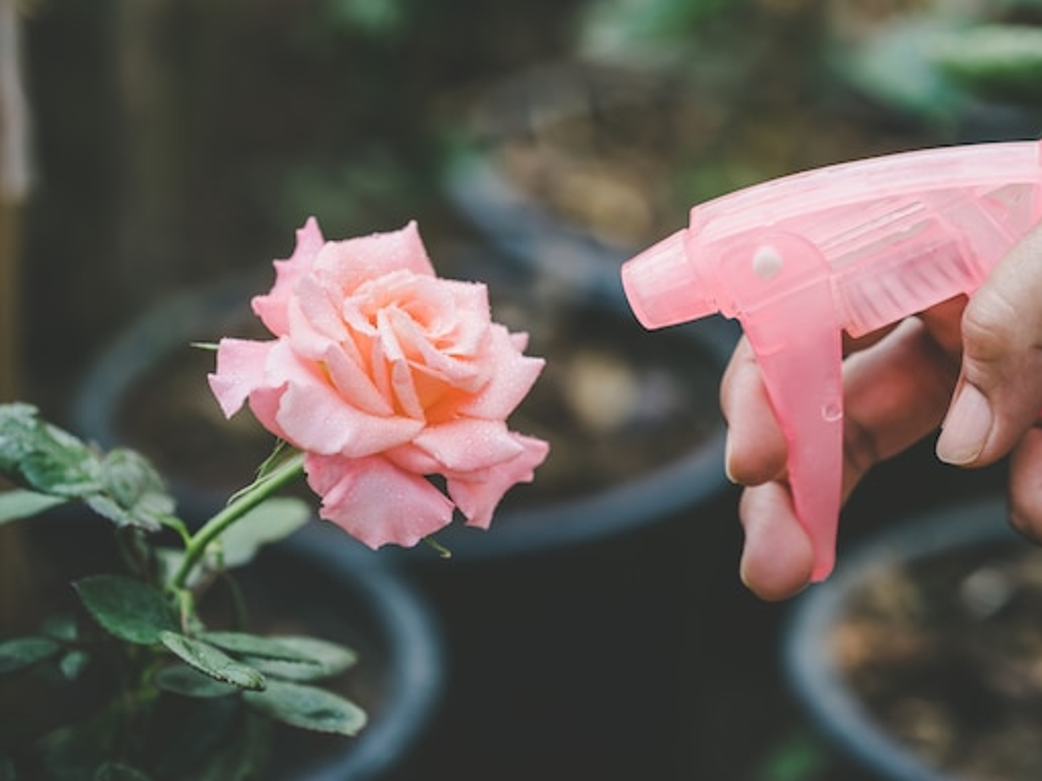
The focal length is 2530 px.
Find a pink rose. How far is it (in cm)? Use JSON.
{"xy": [384, 386], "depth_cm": 54.0}
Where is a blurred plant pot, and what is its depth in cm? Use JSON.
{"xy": [578, 404], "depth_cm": 113.8}
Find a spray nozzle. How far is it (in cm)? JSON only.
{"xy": [847, 274], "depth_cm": 56.5}
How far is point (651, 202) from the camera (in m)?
1.281
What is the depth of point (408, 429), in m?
0.537
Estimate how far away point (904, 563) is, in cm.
96.4
